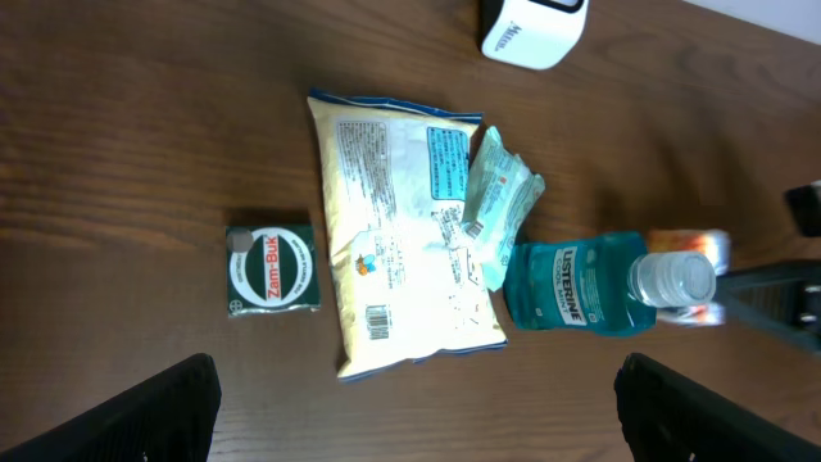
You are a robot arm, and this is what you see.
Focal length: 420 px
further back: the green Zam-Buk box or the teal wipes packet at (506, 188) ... teal wipes packet
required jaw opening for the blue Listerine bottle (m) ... 0.068
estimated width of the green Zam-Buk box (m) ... 0.059
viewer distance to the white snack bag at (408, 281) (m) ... 0.307
